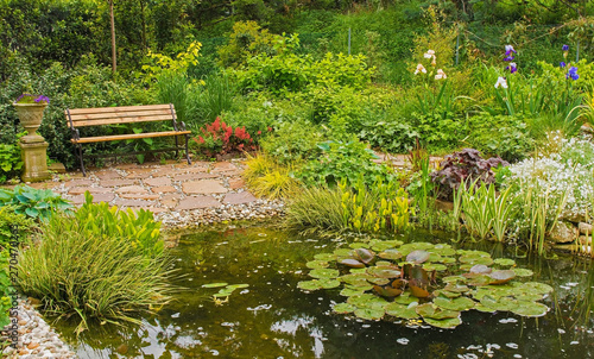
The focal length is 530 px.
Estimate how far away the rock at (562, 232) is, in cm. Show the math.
Opposite edges: (549, 233), (578, 233)
Actual span: about 24.8 cm
Span in pixels = 578 - 549 = 29 px
Distance = focal length * actual span / span in pixels = 530 * 24.8 / 29 = 453.2 cm
